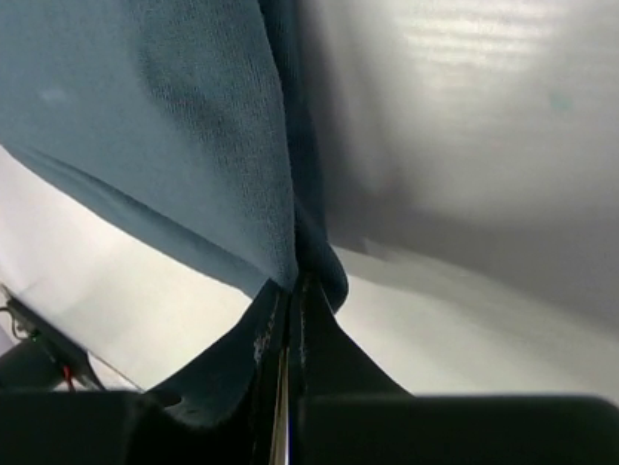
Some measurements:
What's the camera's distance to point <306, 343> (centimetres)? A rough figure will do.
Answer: 10 cm
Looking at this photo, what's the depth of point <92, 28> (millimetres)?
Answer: 164 mm
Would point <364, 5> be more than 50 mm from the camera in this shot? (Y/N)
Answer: Y
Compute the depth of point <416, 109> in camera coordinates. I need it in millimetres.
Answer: 129 mm
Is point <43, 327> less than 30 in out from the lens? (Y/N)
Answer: Y
